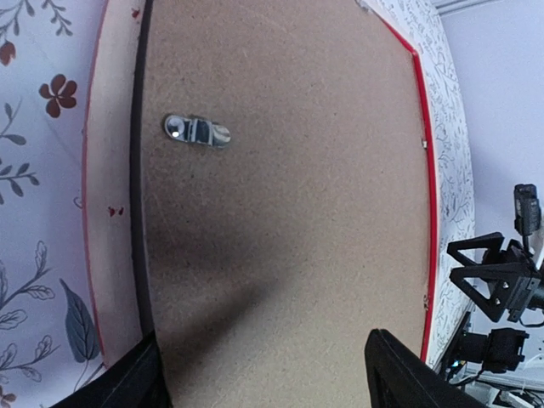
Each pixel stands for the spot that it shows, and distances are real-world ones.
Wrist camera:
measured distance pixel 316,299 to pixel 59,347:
0.14 meters.
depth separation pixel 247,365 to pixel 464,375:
0.41 meters.
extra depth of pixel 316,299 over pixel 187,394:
0.06 meters.
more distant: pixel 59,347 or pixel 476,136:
Pixel 476,136.
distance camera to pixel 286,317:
0.15 meters.
